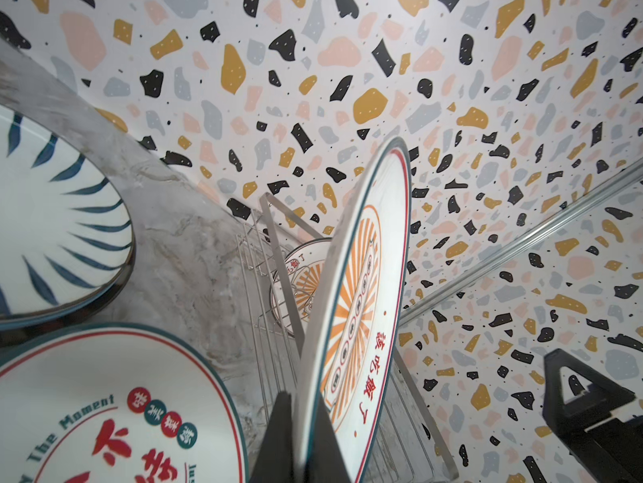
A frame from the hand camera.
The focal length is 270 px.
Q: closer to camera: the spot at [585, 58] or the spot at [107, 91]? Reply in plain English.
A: It's the spot at [107, 91].
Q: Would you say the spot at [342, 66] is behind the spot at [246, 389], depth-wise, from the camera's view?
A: Yes.
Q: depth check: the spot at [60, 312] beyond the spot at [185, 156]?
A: No.
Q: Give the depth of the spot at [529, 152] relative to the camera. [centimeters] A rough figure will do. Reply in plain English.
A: I'd say 70 cm.
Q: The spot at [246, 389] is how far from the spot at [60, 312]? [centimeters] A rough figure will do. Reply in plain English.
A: About 21 cm.
